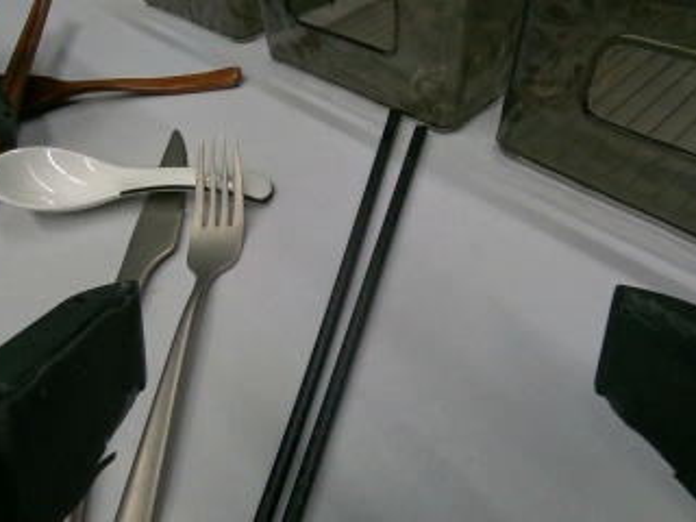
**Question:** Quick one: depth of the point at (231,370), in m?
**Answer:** Approximately 0.158 metres.

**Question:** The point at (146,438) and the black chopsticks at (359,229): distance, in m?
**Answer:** Approximately 0.109 metres.

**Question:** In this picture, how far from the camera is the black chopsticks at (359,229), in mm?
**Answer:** Approximately 195 millimetres.

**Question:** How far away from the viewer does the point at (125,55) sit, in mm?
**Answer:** Approximately 337 millimetres.

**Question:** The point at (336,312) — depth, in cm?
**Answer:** Approximately 17.0 centimetres.

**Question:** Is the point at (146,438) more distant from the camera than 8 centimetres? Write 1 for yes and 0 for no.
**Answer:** 1

